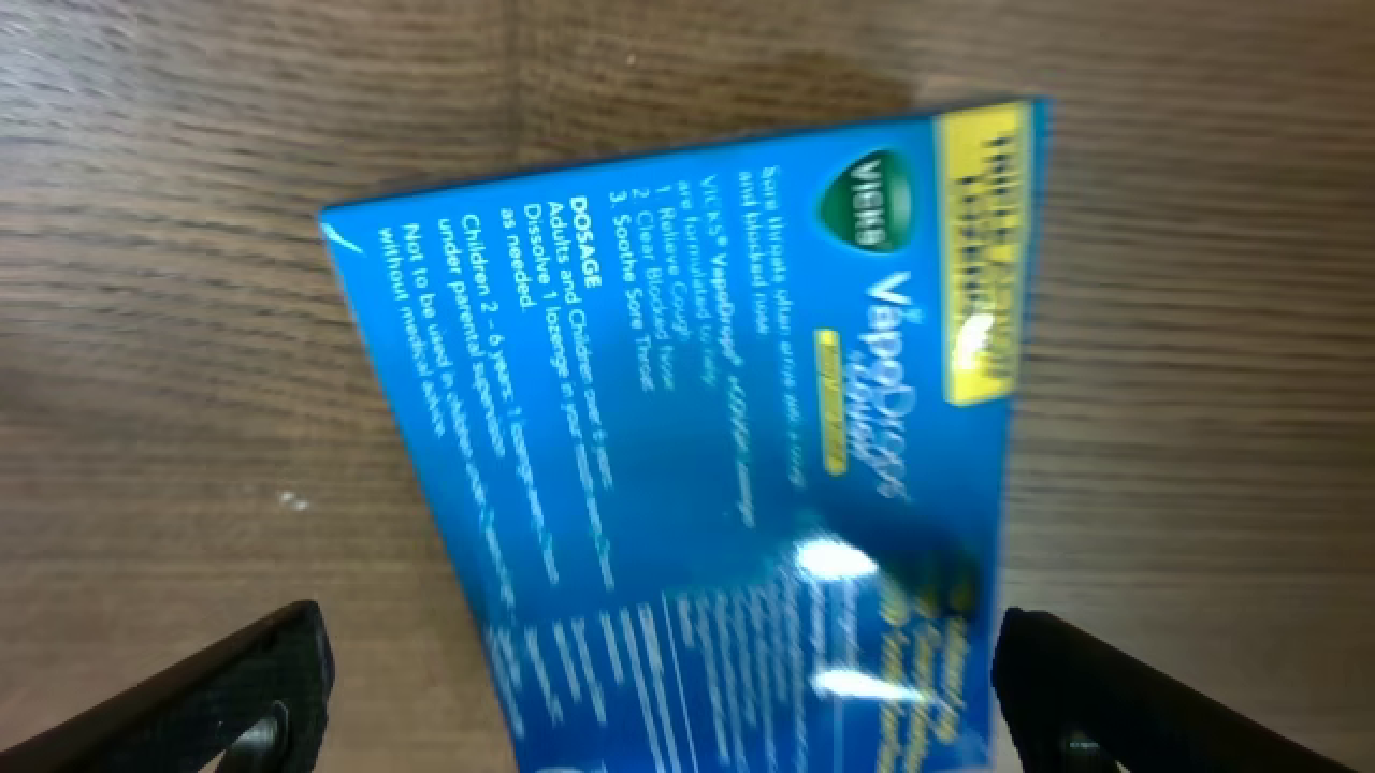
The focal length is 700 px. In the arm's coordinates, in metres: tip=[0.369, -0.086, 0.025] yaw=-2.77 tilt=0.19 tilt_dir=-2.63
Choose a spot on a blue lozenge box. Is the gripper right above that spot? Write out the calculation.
Blue lozenge box: pixel (695, 331)
Where the gripper would land: (679, 637)
Gap right in the image ≈ 0.002 m
Gap up in the image ≈ 0.043 m
Image right, in the arm's axes = (cos(yaw), sin(yaw)) = (cos(-2.77), sin(-2.77)) = (-0.932, -0.363)
Image up, in the arm's axes = (-sin(yaw), cos(yaw)) = (0.363, -0.932)
Move = gap right · image right + gap up · image up = 0.002 · (-0.932, -0.363) + 0.043 · (0.363, -0.932) = (0.014, -0.041) m
New position = tip + move = (0.369, -0.086) + (0.014, -0.041) = (0.383, -0.127) m
Distance to move = √(0.014² + (-0.041)²) = 0.043 m
Lined up (within 0.02 m)? 0.043 ≥ 0.02, so no
